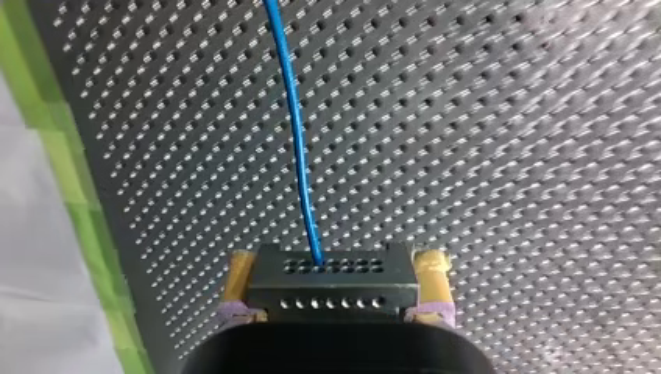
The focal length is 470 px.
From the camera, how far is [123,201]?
1.524ft

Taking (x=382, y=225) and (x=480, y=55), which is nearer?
(x=480, y=55)

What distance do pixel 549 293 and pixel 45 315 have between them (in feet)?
1.92

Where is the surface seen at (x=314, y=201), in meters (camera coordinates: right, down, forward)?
(-0.017, 0.002, 0.431)

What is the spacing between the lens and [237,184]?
1.419 ft

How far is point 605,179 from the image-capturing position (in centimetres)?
37.7

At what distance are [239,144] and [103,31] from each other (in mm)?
136

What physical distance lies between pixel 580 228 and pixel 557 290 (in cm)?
7.3

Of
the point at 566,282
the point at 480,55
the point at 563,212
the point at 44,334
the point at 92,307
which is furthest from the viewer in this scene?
the point at 44,334

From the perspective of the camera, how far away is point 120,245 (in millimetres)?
498

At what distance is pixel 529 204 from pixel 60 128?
0.42 m

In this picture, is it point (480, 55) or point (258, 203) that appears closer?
point (480, 55)

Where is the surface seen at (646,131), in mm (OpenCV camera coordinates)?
(234, -51, 352)

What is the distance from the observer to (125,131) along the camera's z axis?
420mm

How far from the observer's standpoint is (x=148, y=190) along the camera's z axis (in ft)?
1.48

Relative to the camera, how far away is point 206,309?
0.53 meters

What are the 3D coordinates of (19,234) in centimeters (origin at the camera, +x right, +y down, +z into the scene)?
(-34.6, 3.8, 52.1)

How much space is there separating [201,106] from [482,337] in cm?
35.9

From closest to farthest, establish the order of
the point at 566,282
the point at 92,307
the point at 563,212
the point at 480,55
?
the point at 480,55 → the point at 563,212 → the point at 566,282 → the point at 92,307

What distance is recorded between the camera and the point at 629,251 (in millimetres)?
408

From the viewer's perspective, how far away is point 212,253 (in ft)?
1.58

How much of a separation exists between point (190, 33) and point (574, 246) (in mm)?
368

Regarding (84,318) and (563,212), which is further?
(84,318)
